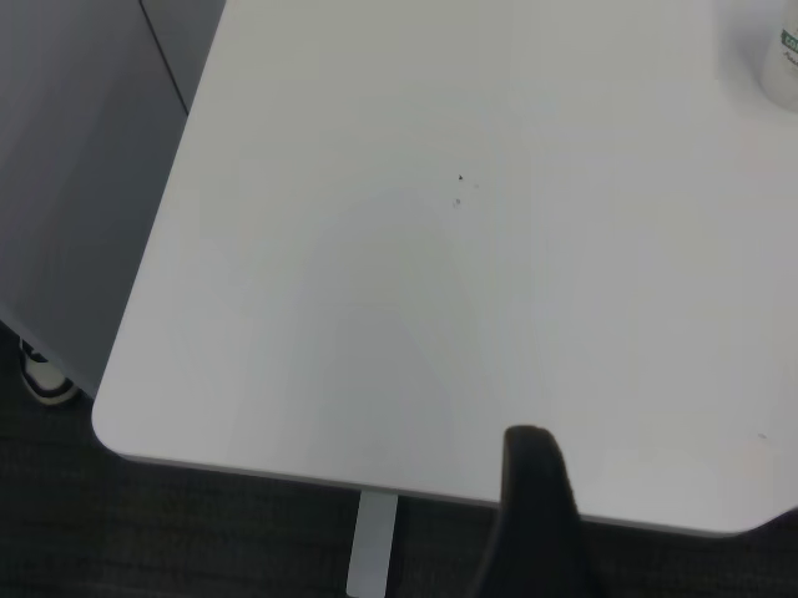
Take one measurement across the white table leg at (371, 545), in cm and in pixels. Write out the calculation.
Actual span ~ 6.2 cm
Opposite edges: (353, 543), (390, 548)
Apparent span = sqrt((390 - 353)**2 + (548 - 543)**2) = 37 px
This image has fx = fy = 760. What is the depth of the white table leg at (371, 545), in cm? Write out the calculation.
Depth = focal length * actual span / apparent span = 760 * 6.2 / 37 = 127.4 cm
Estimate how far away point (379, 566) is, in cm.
125.6
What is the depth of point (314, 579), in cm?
127.1
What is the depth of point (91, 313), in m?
1.10
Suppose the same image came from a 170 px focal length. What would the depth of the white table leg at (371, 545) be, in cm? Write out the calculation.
Depth = focal length * actual span / apparent span = 170 * 6.2 / 37 = 28.5 cm
